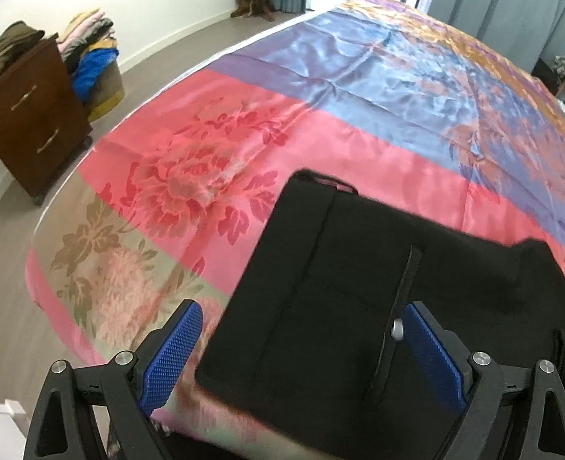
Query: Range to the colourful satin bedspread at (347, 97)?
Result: 335 millimetres
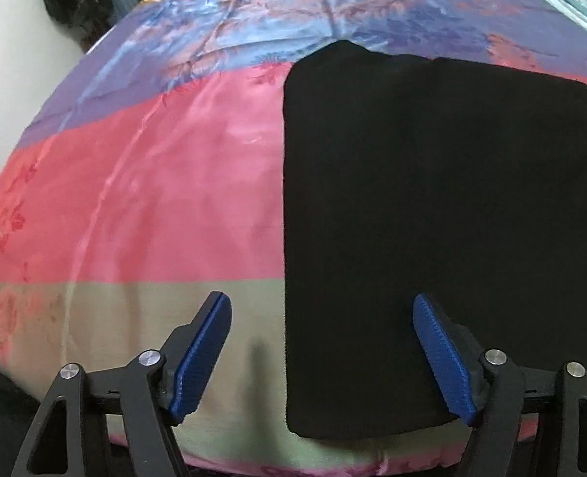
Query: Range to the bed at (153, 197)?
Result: 230 millimetres
